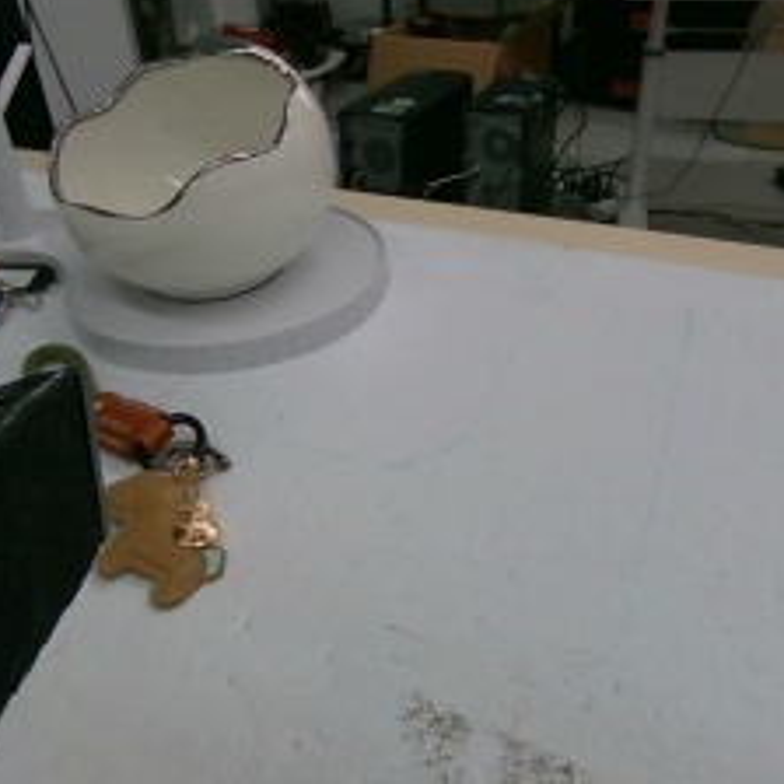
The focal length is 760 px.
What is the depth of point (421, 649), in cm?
22.1
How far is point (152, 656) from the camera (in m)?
0.223
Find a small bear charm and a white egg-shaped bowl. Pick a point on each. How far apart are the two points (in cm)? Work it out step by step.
Small bear charm: at (162, 547), depth ~ 25.0 cm
White egg-shaped bowl: at (225, 110), depth ~ 38.5 cm
Gap in the image plane ~ 18.9 cm
Depth gap = 38.5 - 25.0 = 13.5 cm
Distance = sqrt(gap in the image plane**2 + depth gap**2) = sqrt(18.9**2 + 13.5**2) = 23.2 cm
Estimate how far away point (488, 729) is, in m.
0.200
